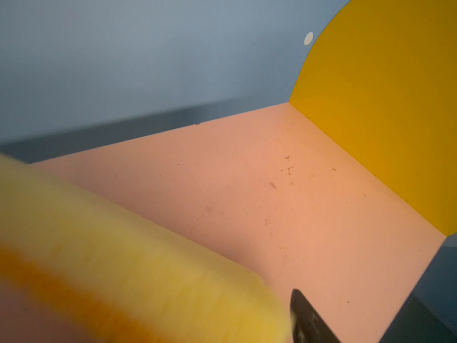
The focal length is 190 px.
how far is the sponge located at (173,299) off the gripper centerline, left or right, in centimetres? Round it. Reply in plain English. The lateral shift required before the jaws line up with the sponge located at (173,299) is 3 centimetres to the left.
